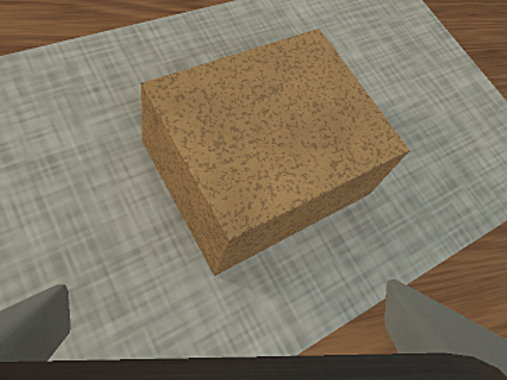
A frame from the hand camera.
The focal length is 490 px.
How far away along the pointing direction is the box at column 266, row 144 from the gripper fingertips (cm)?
25.5
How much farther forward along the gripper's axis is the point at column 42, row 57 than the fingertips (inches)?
14.6
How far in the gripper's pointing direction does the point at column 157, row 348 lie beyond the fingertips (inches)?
8.9
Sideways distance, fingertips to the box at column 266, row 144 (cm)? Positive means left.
-1.0
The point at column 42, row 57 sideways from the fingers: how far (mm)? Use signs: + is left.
208
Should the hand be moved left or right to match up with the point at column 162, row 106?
left
